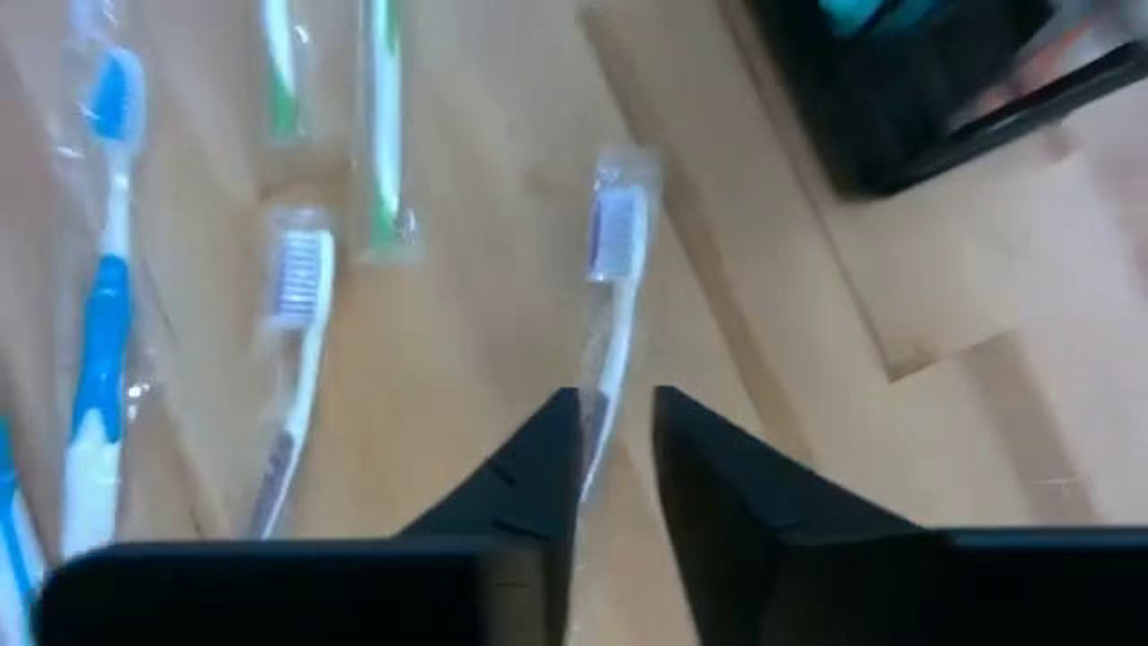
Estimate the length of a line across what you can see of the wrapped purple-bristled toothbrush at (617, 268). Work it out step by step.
Physical size ≈ 11.4 cm
Opposite edges: (598, 472), (629, 145)
Size in the image = √((629 − 598)² + (472 − 145)²) = 328 px
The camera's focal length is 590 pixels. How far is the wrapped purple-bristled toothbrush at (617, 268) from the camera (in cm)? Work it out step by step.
Distance = focal length × physical size ÷ size in the image = 590 × 11.4 ÷ 328 = 20.5 cm
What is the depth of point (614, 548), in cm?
20.7
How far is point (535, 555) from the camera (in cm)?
5.0
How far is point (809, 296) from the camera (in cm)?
20.4
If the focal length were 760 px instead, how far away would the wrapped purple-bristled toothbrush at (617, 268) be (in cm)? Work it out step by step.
Distance = focal length × physical size ÷ size in the image = 760 × 11.4 ÷ 328 = 26.4 cm
